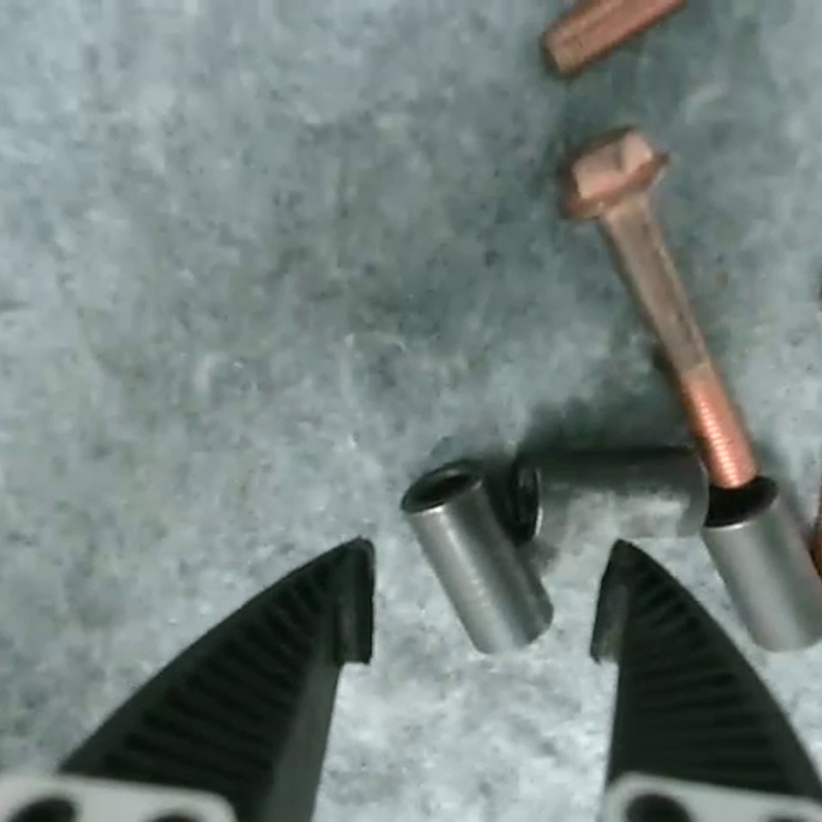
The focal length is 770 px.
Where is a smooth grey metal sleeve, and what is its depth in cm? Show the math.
Pixel: (499, 598)
Edges: (433, 471), (521, 645)
Span in the image = sqrt((521 - 433)**2 + (645 - 471)**2) = 195 px
Physical span ~ 3.8 cm
Distance = focal length * physical span / span in the image = 770 * 3.8 / 195 = 15.0 cm
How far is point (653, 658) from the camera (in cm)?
9.9
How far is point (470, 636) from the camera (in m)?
0.15
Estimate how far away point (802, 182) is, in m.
0.15
